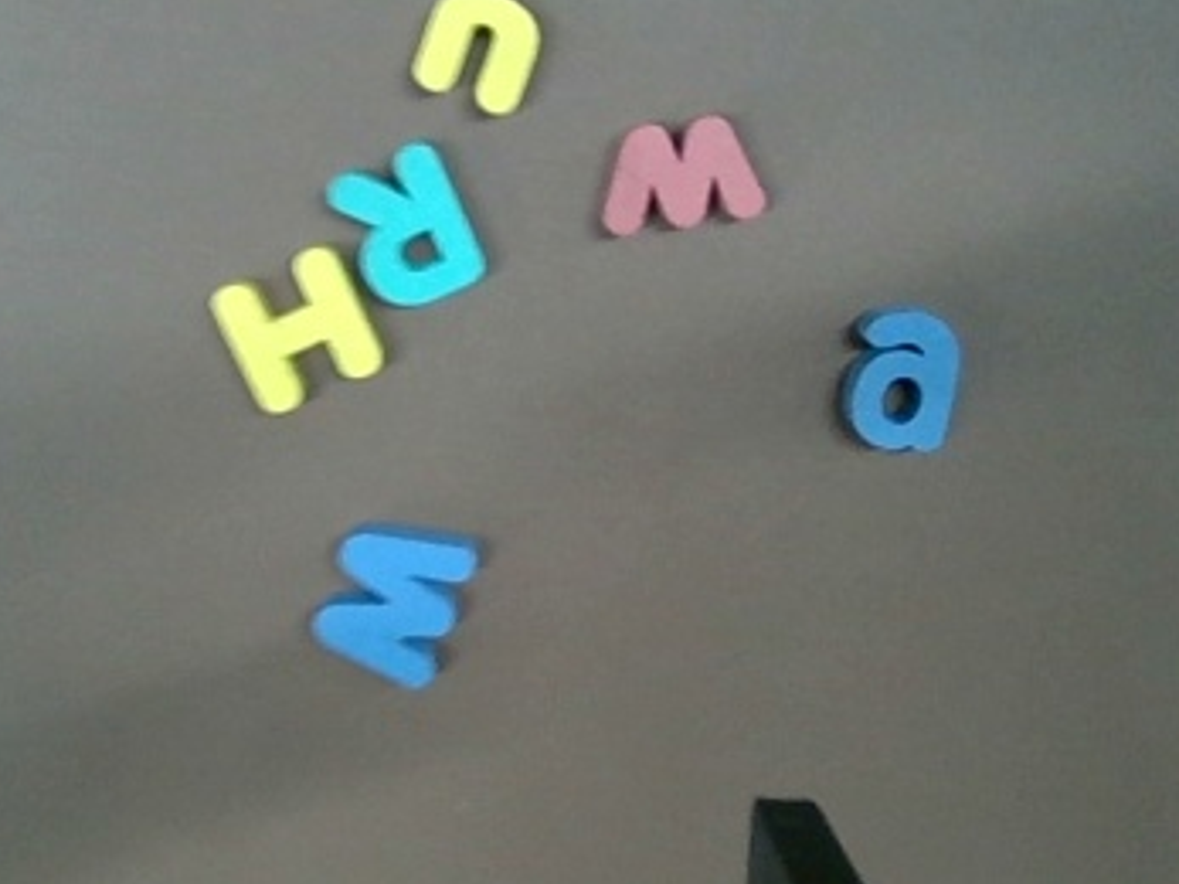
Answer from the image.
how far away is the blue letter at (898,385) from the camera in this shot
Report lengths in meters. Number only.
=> 0.313
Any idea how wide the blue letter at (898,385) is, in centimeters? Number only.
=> 2.6
